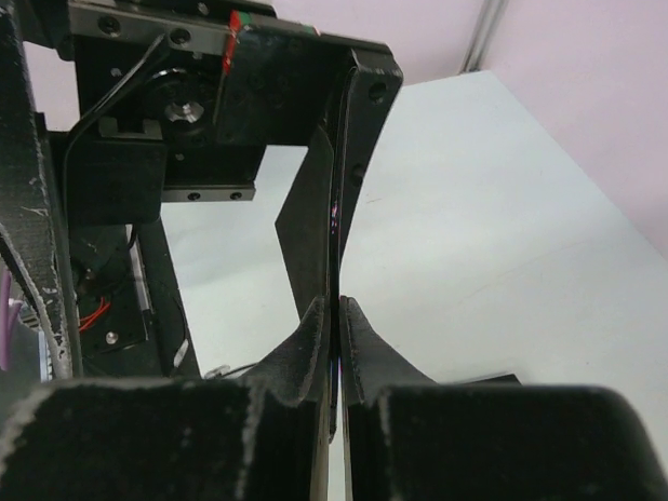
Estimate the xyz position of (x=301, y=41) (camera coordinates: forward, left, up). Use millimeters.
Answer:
(146, 11, 72)

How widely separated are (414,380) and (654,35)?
0.73 meters

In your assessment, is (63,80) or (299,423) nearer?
(299,423)

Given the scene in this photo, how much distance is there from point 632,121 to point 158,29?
72.4cm

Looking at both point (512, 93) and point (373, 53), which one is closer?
point (373, 53)

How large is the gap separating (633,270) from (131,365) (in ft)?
2.34

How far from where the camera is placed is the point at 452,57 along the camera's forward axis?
2.930ft

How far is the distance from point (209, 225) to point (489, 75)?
65.2 cm

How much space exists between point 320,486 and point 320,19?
2.553 feet

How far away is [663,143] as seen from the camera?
60.1 cm

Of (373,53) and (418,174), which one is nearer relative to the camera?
(373,53)

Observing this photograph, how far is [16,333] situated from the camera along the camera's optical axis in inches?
20.32

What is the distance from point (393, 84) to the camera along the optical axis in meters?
0.16

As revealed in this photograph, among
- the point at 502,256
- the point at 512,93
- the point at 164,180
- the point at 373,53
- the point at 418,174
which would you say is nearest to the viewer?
the point at 373,53

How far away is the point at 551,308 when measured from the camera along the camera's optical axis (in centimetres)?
58.2

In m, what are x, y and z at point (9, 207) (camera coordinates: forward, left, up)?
(0.124, 0.095, 0.012)

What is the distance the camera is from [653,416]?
1.668 feet

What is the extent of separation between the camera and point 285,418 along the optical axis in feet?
0.14

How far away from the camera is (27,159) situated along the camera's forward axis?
0.12 meters

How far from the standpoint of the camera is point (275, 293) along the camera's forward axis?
57.0 centimetres

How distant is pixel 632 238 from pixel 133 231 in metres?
0.75

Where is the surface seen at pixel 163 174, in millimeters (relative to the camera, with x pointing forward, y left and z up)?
(178, 71, 32)

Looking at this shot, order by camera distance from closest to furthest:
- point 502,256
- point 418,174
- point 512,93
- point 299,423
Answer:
point 299,423, point 502,256, point 418,174, point 512,93
